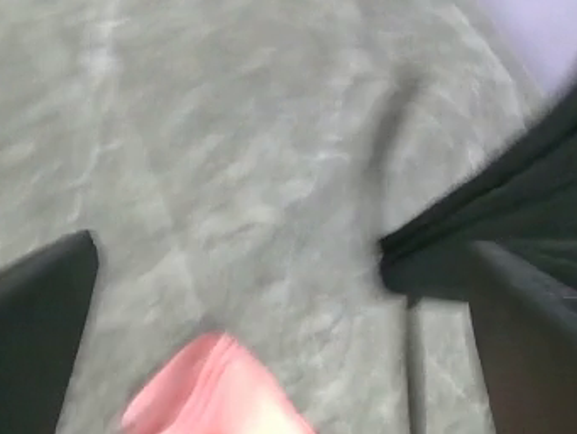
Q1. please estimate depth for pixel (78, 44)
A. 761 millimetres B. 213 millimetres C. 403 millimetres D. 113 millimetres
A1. C

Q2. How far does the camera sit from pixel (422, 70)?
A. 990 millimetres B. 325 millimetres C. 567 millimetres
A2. C

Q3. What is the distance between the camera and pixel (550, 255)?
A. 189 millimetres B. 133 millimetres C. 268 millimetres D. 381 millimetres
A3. A

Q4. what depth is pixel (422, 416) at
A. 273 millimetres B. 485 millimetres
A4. B

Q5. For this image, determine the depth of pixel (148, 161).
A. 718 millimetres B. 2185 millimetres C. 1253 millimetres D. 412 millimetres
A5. D

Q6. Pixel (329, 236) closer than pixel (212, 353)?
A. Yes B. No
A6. B

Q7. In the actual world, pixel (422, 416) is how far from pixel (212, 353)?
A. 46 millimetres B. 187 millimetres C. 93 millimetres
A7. B

